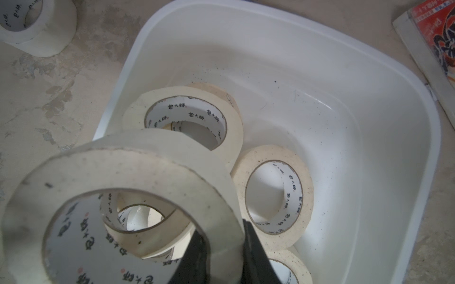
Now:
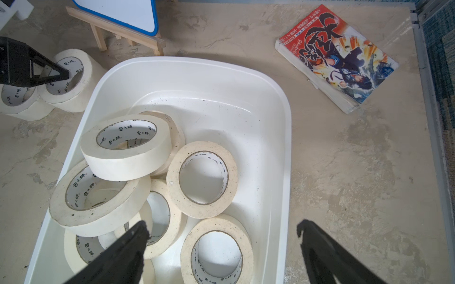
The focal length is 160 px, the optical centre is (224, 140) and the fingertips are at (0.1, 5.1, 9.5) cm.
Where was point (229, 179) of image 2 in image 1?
[304, 204]
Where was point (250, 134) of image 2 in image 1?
[329, 143]
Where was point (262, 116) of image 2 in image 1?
[354, 124]
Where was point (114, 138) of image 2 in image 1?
[161, 119]
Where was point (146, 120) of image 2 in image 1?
[207, 100]
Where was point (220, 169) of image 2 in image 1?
[283, 180]
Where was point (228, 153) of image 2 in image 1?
[305, 168]
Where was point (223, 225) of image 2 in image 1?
[284, 256]
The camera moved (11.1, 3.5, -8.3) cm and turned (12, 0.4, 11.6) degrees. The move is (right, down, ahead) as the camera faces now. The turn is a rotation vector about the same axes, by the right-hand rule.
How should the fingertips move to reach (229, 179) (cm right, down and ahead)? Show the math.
In image 1: (304, 204)
Lens distortion: small
With the camera's turn undone = (304, 204) rotated by (-12, -0.4, -11.6) degrees = (327, 226)
Disparity in x = 327 - 229 = 98 px
Pixels from centre = 327 - 224 = 103 px
Depth = (focal length · move right - pixels from centre · move ahead) / disparity = (160 · 11.1 - 103 · (-8.3)) / 98 = (1776 - (-854.9)) / 98 = 2630.9 / 98 = 26.8 cm
Right of the camera ≈ 0.9 cm
Down from the camera ≈ 6.1 cm
Offset = (right, down, depth) - fingertips = (0.9, 6.1, 26.8) - (0.1, 5.1, 9.5) = (0.8, 1.0, 17.3) cm
Is that point where the fingertips would close? no
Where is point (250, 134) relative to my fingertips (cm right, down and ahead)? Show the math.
In image 1: (329, 143)
Lens distortion: small
With the camera's turn undone = (329, 143) rotated by (-12, -0.4, -11.6) degrees = (331, 155)
Disparity in x = 331 - 250 = 81 px
Pixels from centre = 331 - 224 = 107 px
Depth = (focal length · move right - pixels from centre · move ahead) / disparity = (160 · 11.1 - 107 · (-8.3)) / 81 = (1776 - (-888.1)) / 81 = 2664.1 / 81 = 32.9 cm
Right of the camera = (x - centre x) · depth / focal length = (250 - 224) · 32.9 / 160 = 5.3 cm
Down from the camera = (y - centre y) · depth / focal length = (134 - 140) · 32.9 / 160 = -1.2 cm
Offset = (right, down, depth) - fingertips = (5.3, -1.2, 32.9) - (0.1, 5.1, 9.5) = (5.2, -6.3, 23.4) cm
Is that point where the fingertips would close? no
